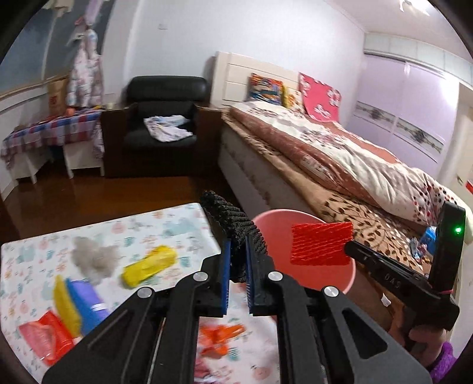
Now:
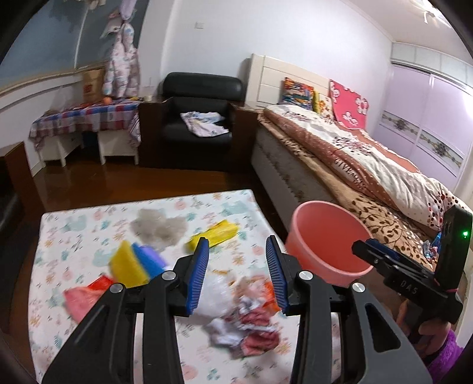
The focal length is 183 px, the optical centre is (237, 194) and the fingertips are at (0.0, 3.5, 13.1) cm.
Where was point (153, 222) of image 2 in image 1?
[85, 252]
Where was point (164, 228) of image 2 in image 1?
[96, 260]
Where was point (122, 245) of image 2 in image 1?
[57, 280]
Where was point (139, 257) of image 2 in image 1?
[72, 294]
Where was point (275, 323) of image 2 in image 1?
[222, 368]
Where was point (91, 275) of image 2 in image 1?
[41, 309]
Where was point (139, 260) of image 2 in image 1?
[72, 297]
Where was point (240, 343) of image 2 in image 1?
out of view
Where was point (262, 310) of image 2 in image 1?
[200, 357]
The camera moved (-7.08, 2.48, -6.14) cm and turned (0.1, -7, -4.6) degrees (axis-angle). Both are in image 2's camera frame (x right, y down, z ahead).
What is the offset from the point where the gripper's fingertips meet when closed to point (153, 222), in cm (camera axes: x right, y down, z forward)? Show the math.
Match in image 1: (85, 252)
Lens distortion: too large to triangulate
Depth by eye ≈ 28.3 cm
Right of the camera ≈ -14.2 cm
Down from the camera ≈ 4.6 cm
Offset = (right, down, depth) - fingertips = (-14.2, 4.6, 28.3) - (0.0, 3.5, 13.1) = (-14.2, 1.1, 15.2) cm
If I closed now, would that point be between the fingertips? no
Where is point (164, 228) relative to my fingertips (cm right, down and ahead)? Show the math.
Match in image 1: (96, 260)
Lens distortion: too large to triangulate
Depth by eye ≈ 28.4 cm
Right of the camera ≈ -12.1 cm
Down from the camera ≈ 5.6 cm
Offset = (right, down, depth) - fingertips = (-12.1, 5.6, 28.4) - (0.0, 3.5, 13.1) = (-12.1, 2.1, 15.3) cm
If I closed now, would that point be between the fingertips? no
